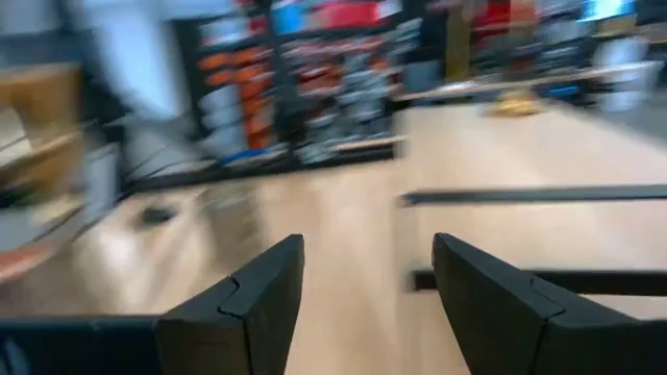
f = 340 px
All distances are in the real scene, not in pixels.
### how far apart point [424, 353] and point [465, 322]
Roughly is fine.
Approx. 22 cm

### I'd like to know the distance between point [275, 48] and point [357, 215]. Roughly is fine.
Approx. 40 cm

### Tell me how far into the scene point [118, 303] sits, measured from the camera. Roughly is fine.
Approx. 36 cm

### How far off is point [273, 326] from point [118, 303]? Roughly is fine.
Approx. 38 cm

